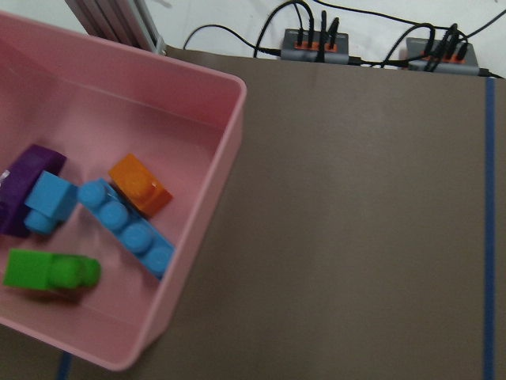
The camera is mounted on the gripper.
In reality, the orange block near (141,188) is 3.1 centimetres wide.
In real life, the orange block near (141,188) is about 6.1 centimetres long.
The range from the camera to the box near (93,99) is 41.7 centimetres.
